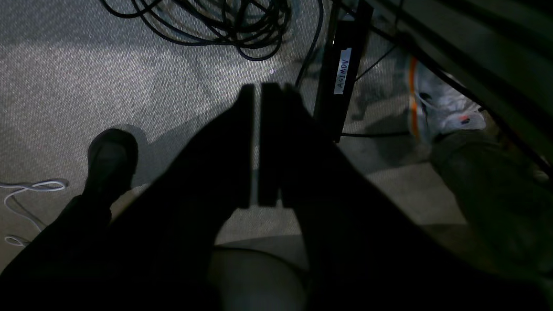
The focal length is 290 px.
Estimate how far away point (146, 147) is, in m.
0.830
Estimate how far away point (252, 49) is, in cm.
65.6
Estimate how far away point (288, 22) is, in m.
0.624
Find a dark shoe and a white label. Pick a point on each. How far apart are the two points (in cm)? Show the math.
Dark shoe: at (116, 139), depth ≈ 77.5 cm
White label: at (344, 58), depth ≈ 60.8 cm
Offset across the image ≈ 60.6 cm
Depth offset = 77.5 − 60.8 = 16.7 cm
Distance = √(offset across the image² + depth offset²) = √(60.6² + 16.7²) = 62.9 cm
